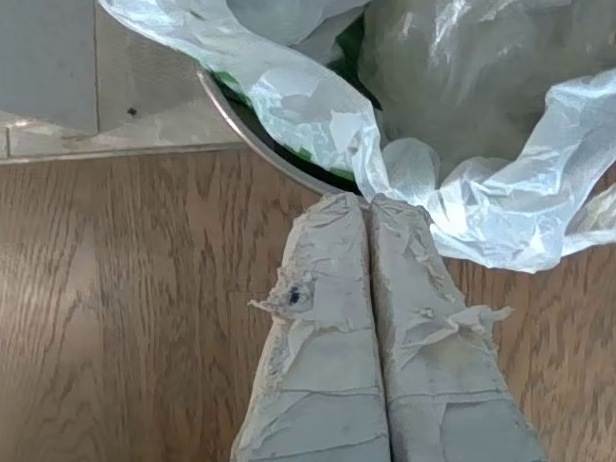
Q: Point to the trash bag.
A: <495, 41>
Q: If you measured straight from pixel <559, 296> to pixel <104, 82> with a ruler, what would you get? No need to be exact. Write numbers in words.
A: Four hundred sixty millimetres.
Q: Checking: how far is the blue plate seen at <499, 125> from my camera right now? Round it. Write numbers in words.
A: Blue plate not visible.
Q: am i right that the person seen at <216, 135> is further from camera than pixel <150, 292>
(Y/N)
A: Person not visible.
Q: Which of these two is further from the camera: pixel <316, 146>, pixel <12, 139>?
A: Pixel <12, 139>.
